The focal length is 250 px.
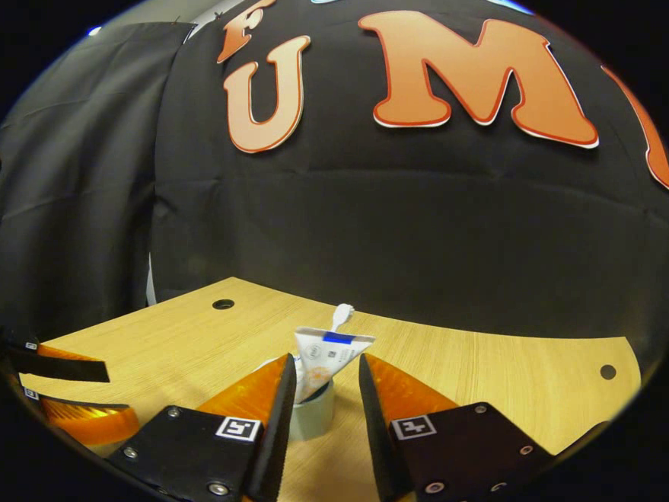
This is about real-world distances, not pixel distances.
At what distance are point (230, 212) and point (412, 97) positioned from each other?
0.517 metres

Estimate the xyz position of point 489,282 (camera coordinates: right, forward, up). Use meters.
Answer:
(0.245, 0.324, -0.056)

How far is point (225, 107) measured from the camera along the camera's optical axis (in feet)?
1.588

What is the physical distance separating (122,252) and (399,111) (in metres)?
0.809

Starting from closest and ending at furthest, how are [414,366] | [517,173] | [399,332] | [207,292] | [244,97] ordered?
[517,173] → [414,366] → [399,332] → [244,97] → [207,292]

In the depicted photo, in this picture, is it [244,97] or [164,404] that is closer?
[164,404]

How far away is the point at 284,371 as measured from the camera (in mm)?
121

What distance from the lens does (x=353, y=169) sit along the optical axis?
382 mm

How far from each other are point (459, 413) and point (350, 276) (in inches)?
15.79

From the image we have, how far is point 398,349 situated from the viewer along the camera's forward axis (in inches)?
13.83

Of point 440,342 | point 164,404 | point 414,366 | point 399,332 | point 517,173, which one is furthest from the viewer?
point 399,332

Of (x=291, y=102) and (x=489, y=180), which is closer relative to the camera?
(x=489, y=180)

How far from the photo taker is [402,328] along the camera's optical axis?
0.412m

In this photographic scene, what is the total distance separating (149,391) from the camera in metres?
0.203

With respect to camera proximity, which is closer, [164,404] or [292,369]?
[292,369]

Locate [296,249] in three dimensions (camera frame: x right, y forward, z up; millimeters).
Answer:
(-81, 513, 4)

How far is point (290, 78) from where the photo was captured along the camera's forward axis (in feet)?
1.203

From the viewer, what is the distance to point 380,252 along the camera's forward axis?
41.2 cm

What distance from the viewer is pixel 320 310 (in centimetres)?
49.2

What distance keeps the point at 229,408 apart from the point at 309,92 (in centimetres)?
50.1

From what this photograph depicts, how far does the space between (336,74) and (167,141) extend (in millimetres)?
574

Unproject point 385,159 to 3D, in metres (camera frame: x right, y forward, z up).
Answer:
(0.080, 0.347, 0.160)

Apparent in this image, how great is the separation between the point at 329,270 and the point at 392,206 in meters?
0.197
